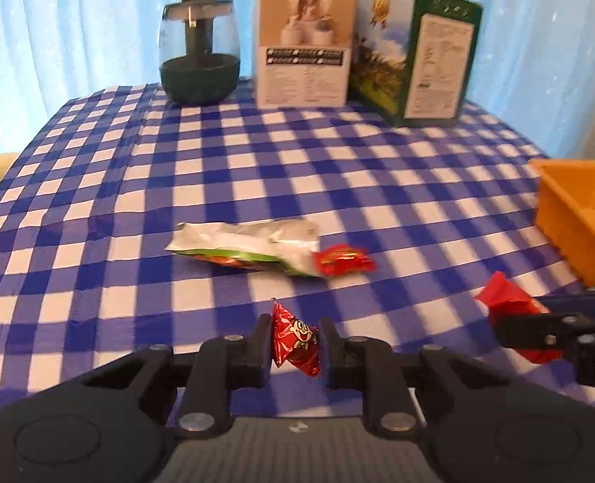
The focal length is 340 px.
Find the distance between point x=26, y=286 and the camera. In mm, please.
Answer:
~215mm
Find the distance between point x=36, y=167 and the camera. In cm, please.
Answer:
~33.5cm
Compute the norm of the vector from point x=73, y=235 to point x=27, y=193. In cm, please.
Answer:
~12.1cm
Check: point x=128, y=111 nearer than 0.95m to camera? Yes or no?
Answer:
yes
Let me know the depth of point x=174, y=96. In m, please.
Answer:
~0.460m
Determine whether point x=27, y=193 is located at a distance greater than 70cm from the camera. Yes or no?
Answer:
no
